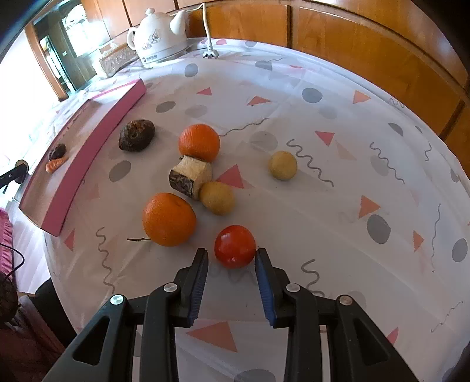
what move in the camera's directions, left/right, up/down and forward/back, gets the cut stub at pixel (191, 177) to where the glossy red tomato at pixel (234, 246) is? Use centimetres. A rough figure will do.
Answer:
3 centimetres right / 5 centimetres down / 2 centimetres back.
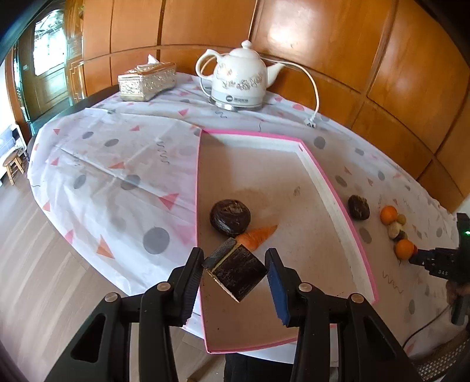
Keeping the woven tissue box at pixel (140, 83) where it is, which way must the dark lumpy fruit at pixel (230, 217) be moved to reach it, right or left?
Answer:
Left.
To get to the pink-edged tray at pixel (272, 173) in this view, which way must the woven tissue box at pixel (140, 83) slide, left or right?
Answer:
Right.
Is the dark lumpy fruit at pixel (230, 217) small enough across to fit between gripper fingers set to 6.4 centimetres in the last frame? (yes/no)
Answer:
Yes.
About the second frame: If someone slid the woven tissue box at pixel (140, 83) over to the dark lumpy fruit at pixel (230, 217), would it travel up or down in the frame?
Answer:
Down.
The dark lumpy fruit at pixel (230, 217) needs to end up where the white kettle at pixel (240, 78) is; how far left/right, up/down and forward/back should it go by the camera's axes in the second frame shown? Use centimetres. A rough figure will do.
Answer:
2 centimetres right / 31 centimetres up / 17 centimetres forward.
